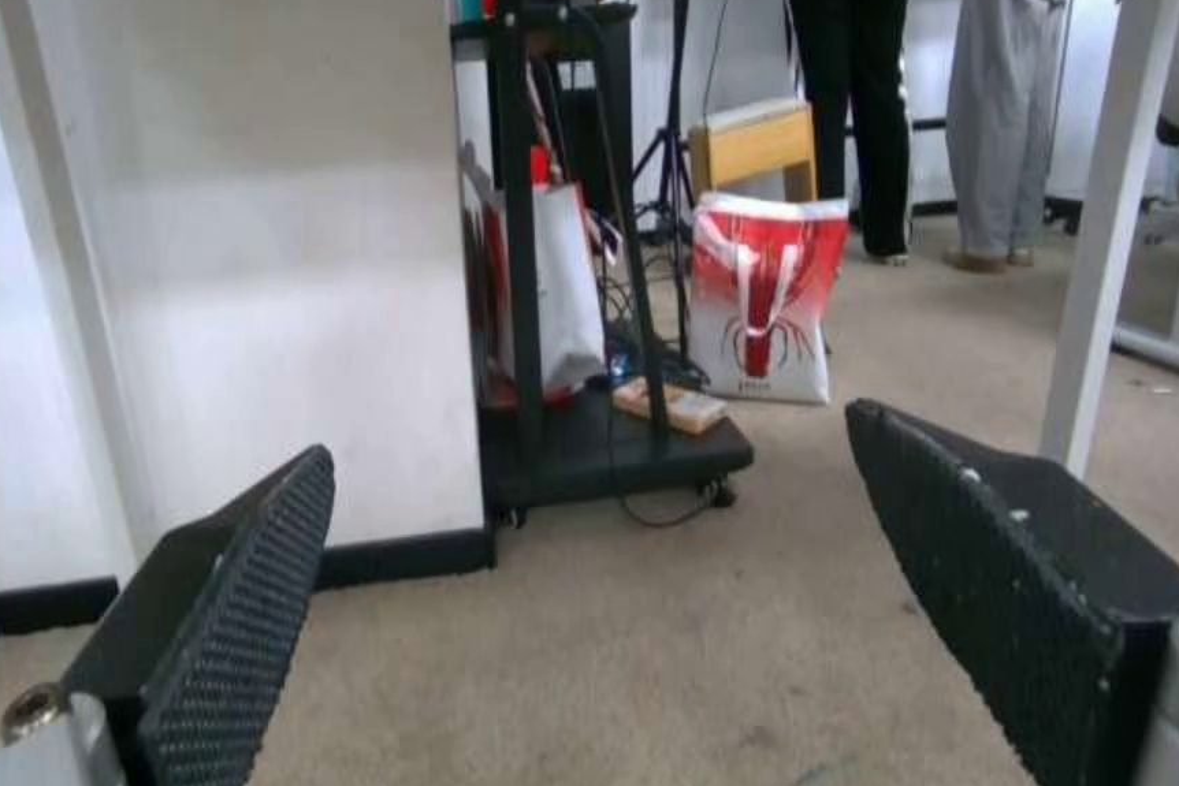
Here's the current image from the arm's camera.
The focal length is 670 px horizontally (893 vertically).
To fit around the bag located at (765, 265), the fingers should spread 26.0 centimeters.
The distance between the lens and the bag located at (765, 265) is 129.9 centimeters.
